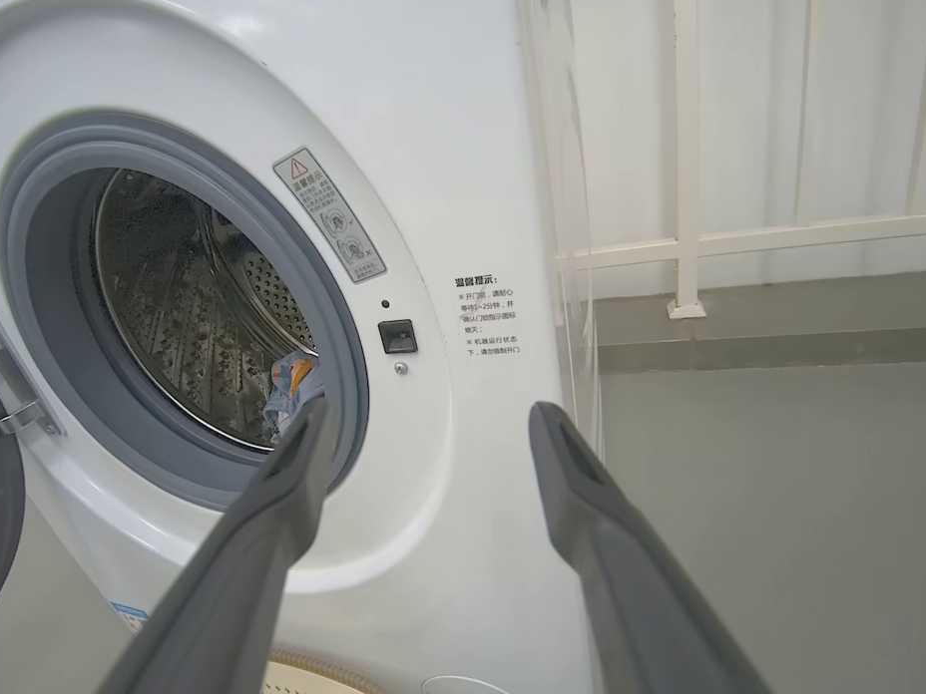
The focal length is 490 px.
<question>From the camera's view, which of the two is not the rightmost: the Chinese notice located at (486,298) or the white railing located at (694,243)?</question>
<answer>the Chinese notice</answer>
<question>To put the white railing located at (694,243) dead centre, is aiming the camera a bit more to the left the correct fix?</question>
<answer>no</answer>
